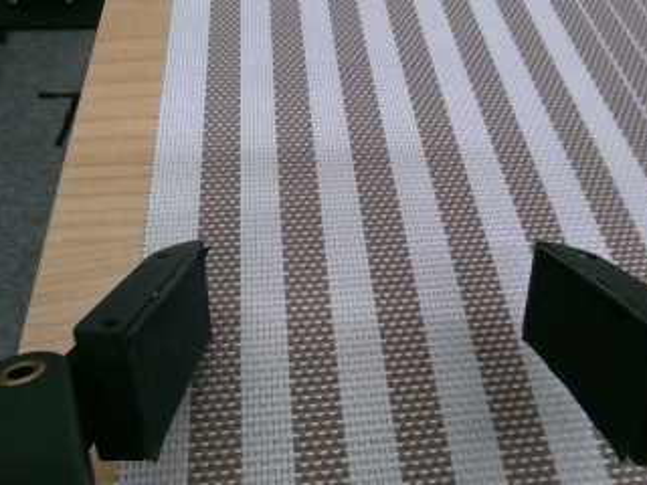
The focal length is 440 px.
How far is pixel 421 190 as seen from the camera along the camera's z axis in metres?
0.132

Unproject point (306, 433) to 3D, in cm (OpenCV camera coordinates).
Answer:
(-0.4, 4.3, 9.9)

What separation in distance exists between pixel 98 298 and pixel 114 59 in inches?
3.56

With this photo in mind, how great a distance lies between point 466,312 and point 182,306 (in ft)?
0.235

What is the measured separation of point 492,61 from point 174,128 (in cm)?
11.6

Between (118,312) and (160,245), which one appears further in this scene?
(160,245)

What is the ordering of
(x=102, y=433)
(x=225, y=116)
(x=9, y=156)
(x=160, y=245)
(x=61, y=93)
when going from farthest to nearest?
(x=61, y=93) > (x=9, y=156) > (x=225, y=116) > (x=160, y=245) > (x=102, y=433)

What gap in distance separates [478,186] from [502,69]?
0.056 meters

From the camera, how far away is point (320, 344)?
0.356 ft

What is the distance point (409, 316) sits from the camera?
0.370 ft

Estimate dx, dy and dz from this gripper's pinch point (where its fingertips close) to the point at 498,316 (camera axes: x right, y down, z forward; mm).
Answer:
(34, 12, 0)

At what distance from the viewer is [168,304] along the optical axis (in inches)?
2.90

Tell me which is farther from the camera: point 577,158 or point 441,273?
point 577,158

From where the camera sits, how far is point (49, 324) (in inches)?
4.30

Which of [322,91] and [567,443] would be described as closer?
[567,443]

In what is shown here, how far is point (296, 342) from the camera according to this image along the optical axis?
10.9 centimetres

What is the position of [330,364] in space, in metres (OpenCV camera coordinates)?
(0.002, 0.030, 0.106)

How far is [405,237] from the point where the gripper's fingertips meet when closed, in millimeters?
18

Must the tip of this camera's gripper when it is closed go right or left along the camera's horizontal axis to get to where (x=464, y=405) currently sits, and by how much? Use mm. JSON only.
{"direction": "right", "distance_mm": 22}

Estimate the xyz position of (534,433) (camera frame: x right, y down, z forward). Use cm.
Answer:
(4.9, 4.4, 10.0)

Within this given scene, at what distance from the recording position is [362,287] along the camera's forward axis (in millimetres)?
116

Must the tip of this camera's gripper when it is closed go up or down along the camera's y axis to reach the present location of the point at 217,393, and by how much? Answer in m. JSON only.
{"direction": "down", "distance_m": 0.028}

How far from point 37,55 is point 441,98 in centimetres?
126.3

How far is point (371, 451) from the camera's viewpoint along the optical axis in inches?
3.83

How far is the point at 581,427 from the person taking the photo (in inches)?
3.96

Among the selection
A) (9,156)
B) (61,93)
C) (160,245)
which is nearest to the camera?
(160,245)
